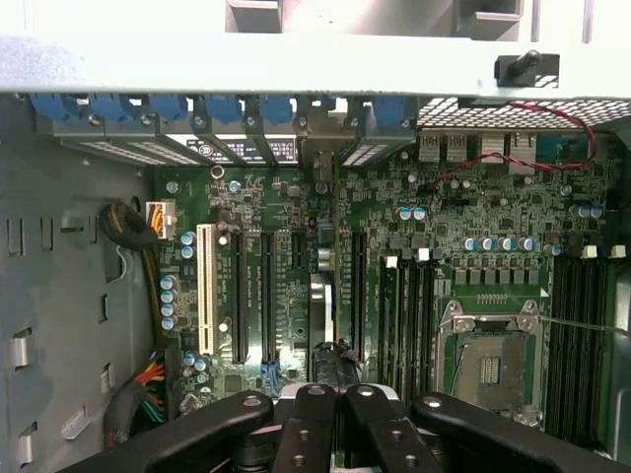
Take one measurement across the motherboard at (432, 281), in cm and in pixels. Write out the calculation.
True size: about 30.3 cm
Edges: (161, 283), (599, 281)
Size in pixels = sqrt((599 - 161)^2 + (283 - 281)^2) = 438 px
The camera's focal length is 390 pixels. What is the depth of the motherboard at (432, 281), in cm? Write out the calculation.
Depth = focal length * true size / size in pixels = 390 * 30.3 / 438 = 27.0 cm
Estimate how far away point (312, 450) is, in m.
0.077
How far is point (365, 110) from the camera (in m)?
0.153
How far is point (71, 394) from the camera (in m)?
0.177
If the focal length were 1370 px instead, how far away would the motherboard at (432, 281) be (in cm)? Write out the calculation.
Depth = focal length * true size / size in pixels = 1370 * 30.3 / 438 = 94.8 cm
